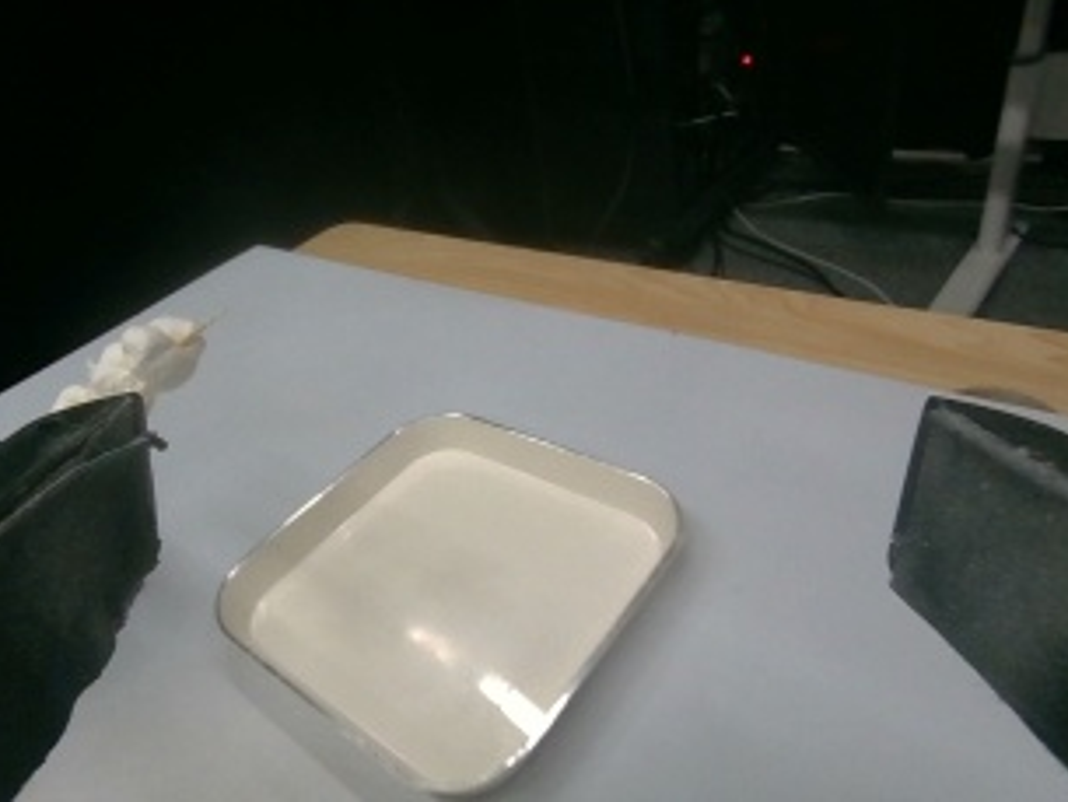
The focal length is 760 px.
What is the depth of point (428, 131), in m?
1.594
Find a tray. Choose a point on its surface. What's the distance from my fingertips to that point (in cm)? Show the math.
Where the fingertips would meet: pixel (503, 425), depth: about 11.2 cm
Tray: pixel (432, 600), depth: about 30.6 cm
Forward = object depth - fingertip depth = 30.6 - 11.2 = 19.4 cm
Right of the fingertips: about -1.3 cm
Down from the fingertips: about 8.2 cm
Distance = sqrt(forward^2 + right^2 + down^2) = sqrt(19.4^2 + (-1.3)^2 + 8.2^2) = 21.1 cm
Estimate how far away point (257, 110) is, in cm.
109.2
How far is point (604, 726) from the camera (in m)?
0.249
